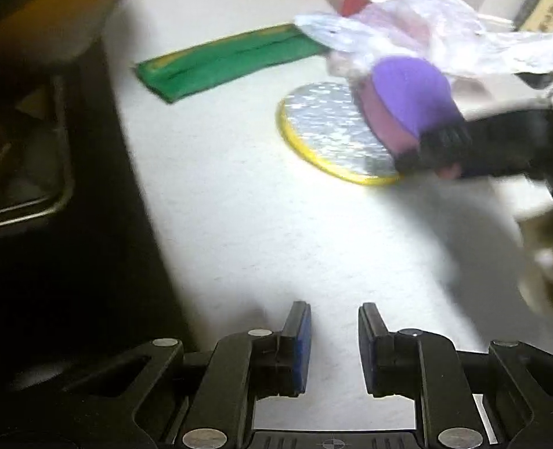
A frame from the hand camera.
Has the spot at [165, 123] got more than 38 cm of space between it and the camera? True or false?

false

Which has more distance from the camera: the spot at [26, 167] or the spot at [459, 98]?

spot at [459, 98]

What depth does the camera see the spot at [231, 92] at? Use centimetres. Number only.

33.0

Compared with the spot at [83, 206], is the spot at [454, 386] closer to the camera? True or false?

true

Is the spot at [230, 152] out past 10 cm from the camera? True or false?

true

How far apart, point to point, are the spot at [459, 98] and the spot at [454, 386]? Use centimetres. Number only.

42.2

